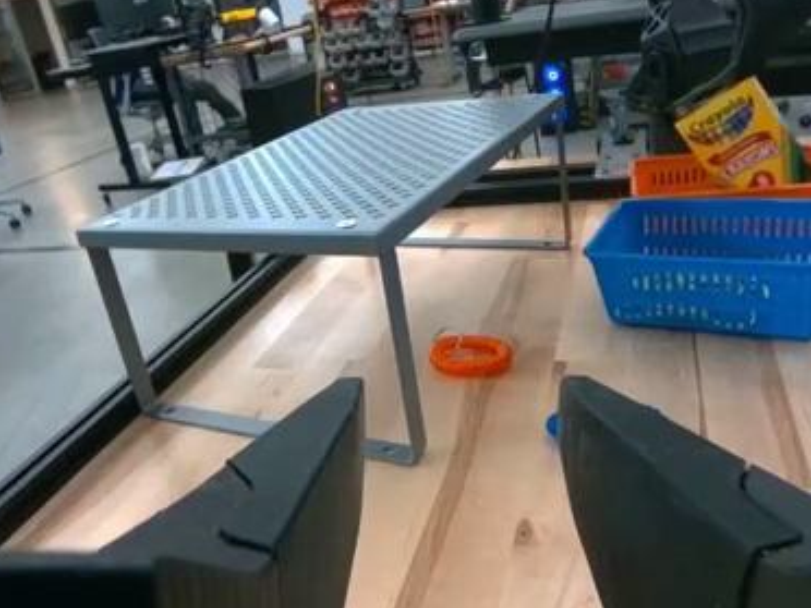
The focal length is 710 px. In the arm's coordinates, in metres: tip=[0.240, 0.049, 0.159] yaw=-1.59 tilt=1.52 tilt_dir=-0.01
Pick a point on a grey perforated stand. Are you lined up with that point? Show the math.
Grey perforated stand: at (330, 186)
Where the gripper would land if lowered vertically: below the image
Offset right in the image ≈ -0.063 m
Offset up in the image ≈ 0.321 m
Image right, in the arm's axes = (cos(yaw), sin(yaw)) = (cos(-1.59), sin(-1.59)) = (-0.019, -1.000)
Image up, in the arm's axes = (-sin(yaw), cos(yaw)) = (1.000, -0.019)
Move = offset right * image right + offset up * image up = -0.063 * (-0.019, -1.000) + 0.321 * (1.000, -0.019) = (0.322, 0.057) m
New position = tip + move = (0.240, 0.049) + (0.322, 0.057) = (0.562, 0.106) m
Distance to move = sqrt(0.322^2 + 0.057^2) = 0.327 m
Lined up (within 0.02 m)? 0.327 >= 0.02, so no
